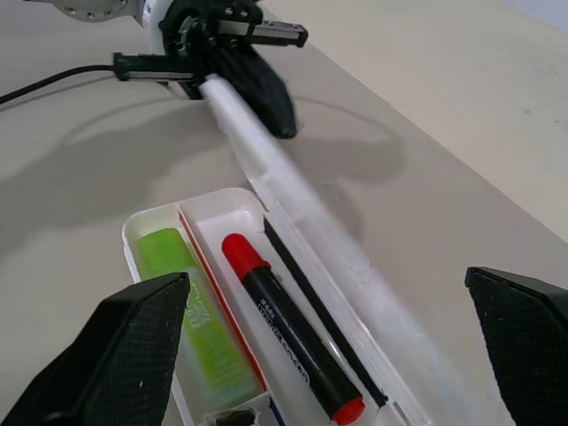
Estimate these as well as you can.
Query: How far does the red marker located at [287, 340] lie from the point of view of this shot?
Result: 0.211 metres.
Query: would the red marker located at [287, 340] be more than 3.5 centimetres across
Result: No.
